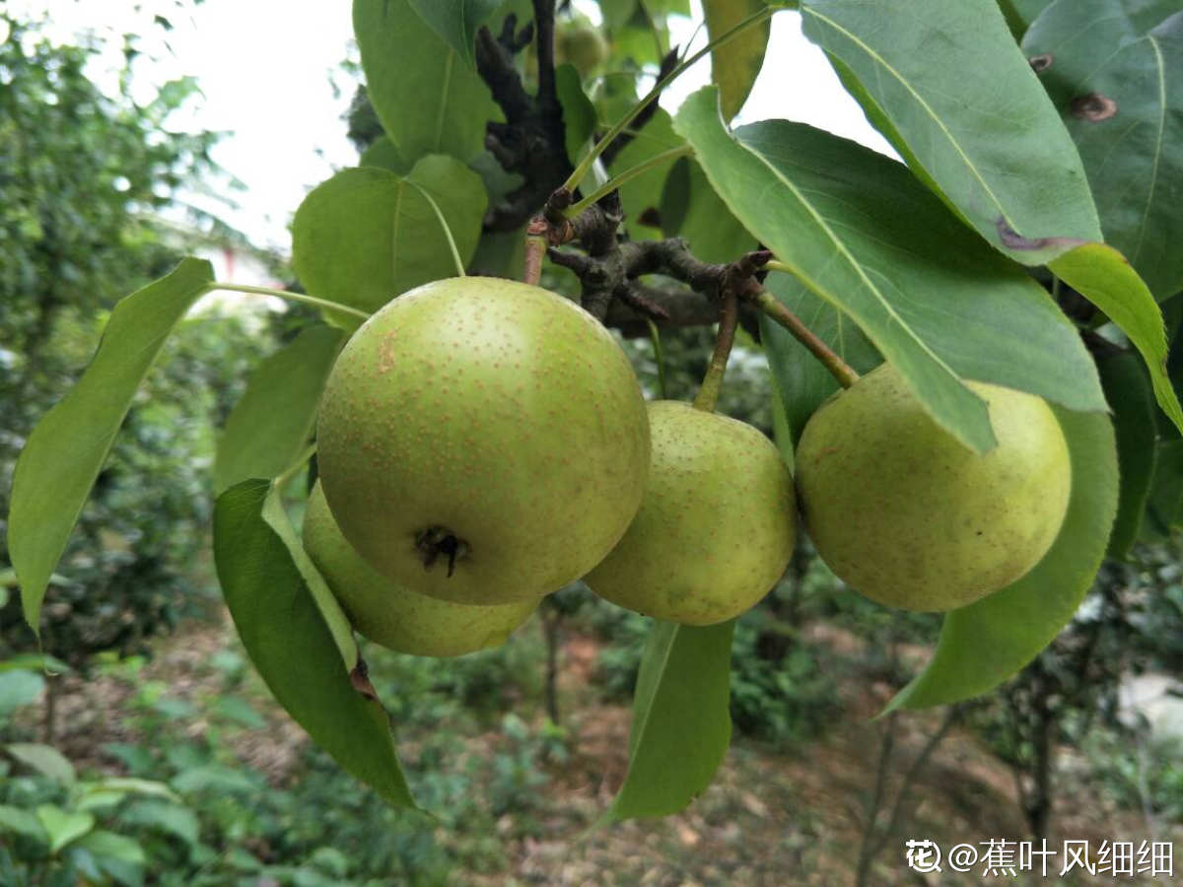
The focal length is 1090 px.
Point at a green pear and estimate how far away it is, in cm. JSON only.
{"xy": [483, 440], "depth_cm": 24.0}
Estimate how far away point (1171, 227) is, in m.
0.295
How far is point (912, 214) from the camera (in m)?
0.260
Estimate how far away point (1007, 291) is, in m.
0.243
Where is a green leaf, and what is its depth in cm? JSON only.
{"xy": [893, 266], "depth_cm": 24.4}
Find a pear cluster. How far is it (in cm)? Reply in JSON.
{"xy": [634, 484], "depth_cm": 26.3}
